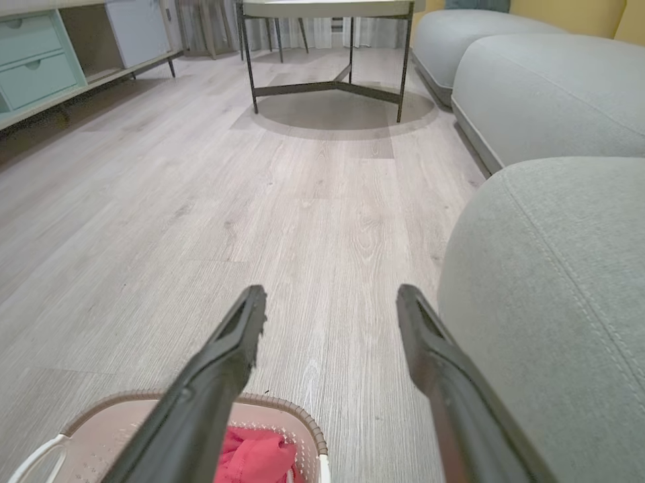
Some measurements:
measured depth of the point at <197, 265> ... 0.807 m
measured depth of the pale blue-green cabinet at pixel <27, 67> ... 1.349 m
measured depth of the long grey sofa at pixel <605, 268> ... 0.248 m
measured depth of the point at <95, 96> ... 2.162 m
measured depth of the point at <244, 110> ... 1.791 m
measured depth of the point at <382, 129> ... 1.477 m
